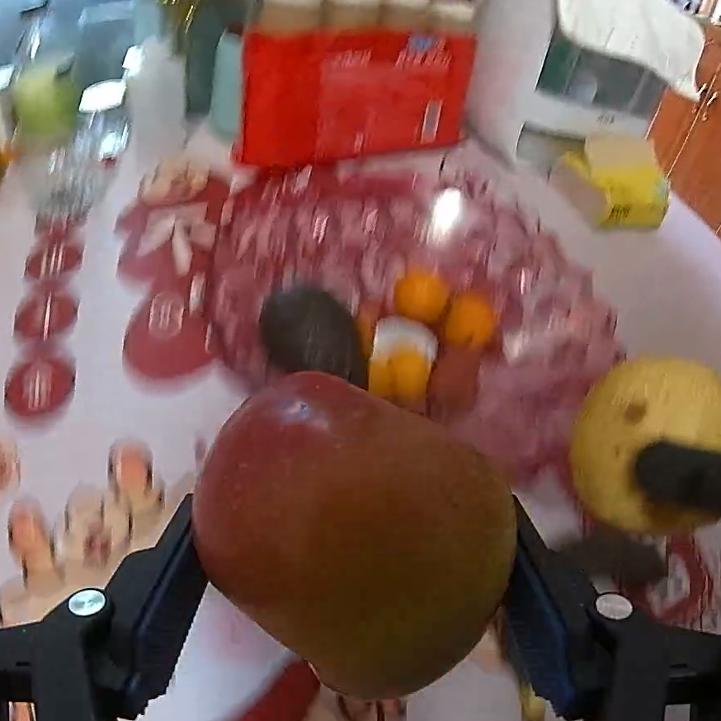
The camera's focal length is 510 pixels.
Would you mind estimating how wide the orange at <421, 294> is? 3.9 centimetres.
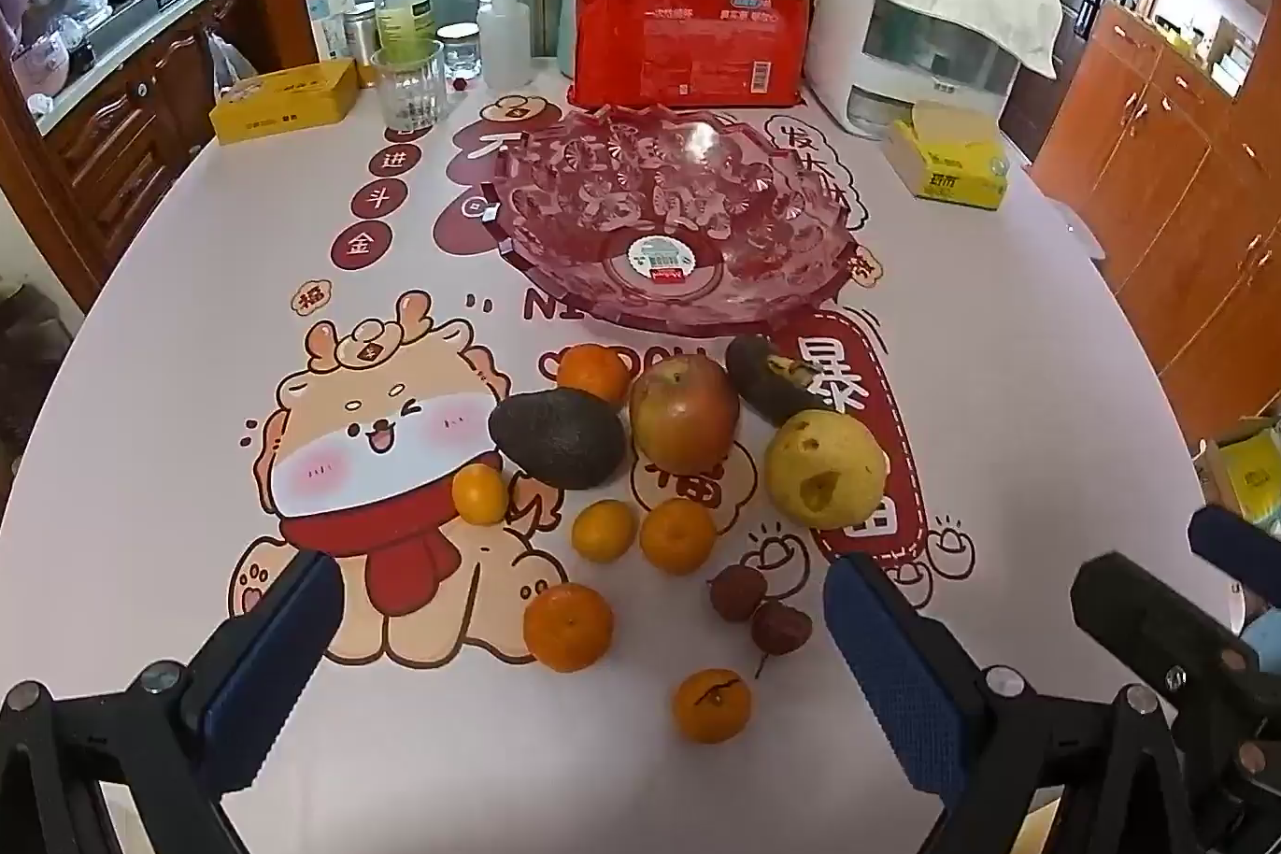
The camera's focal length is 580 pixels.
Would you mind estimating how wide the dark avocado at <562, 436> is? 7.3 centimetres.
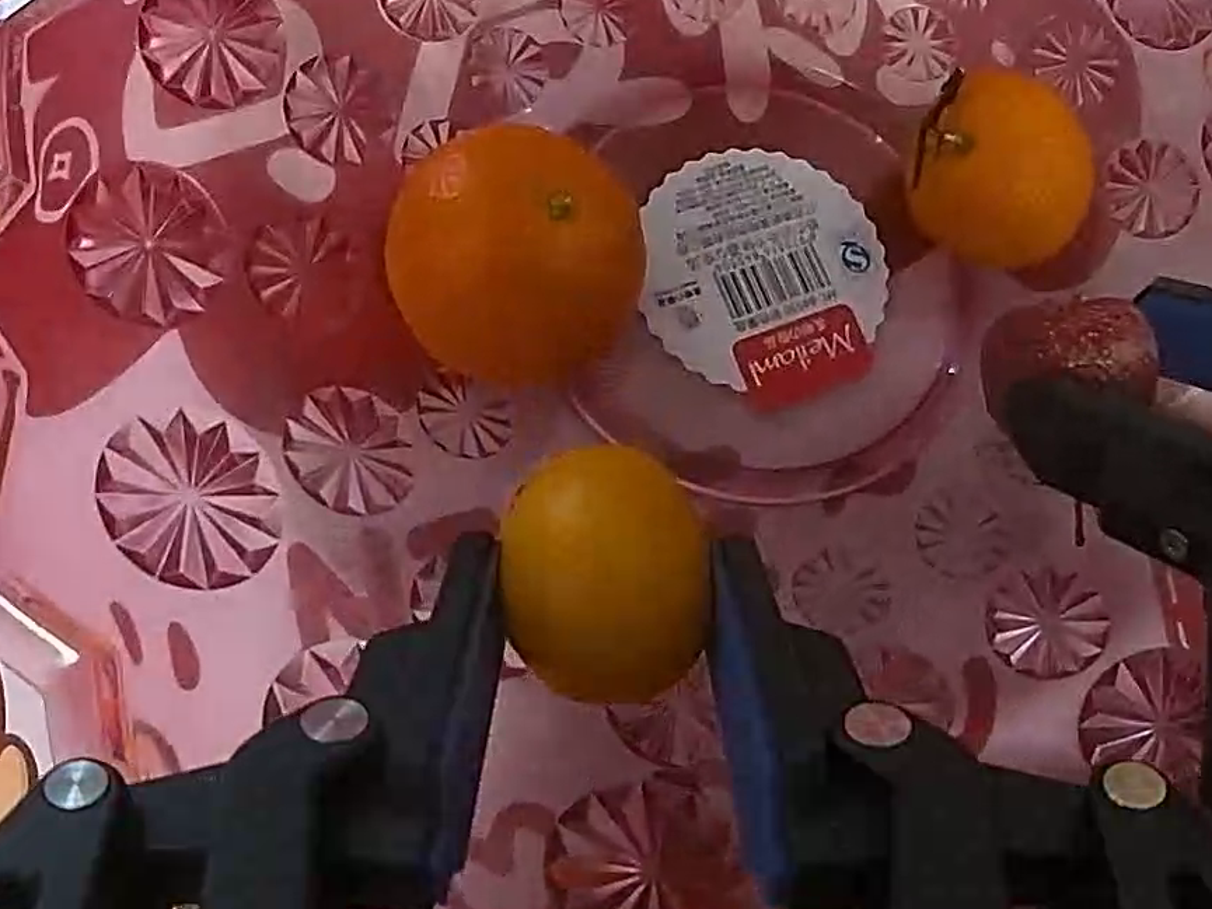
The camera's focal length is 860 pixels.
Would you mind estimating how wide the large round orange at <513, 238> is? 4.2 centimetres.
